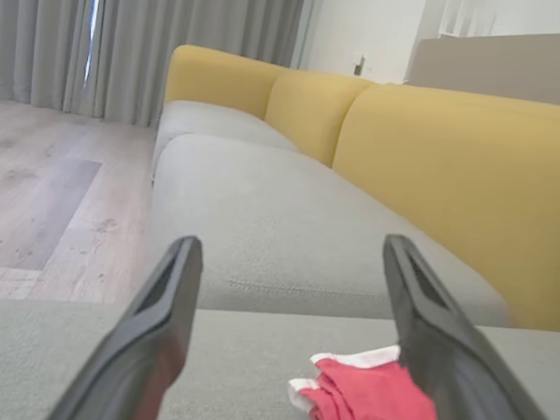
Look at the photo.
What's the spatial distance between the spot at pixel [81, 127] and the yellow backrest at [531, 204]? Round it. The distance is about 281 cm.
depth of the yellow backrest at [531, 204]
Round it. About 81 cm.
Which is nearest the camera out of the spot at pixel [6, 359] and the spot at pixel [494, 166]? Going with the spot at pixel [6, 359].
Which has the larger depth value, the spot at pixel [321, 386] or the spot at pixel [128, 279]? The more distant is the spot at pixel [128, 279].
Is the spot at pixel [81, 127] at a shallower depth than the spot at pixel [170, 135]? Nope.
What depth would a depth sensor at the camera report for the spot at pixel [54, 346]? Round it. Roughly 33 cm.
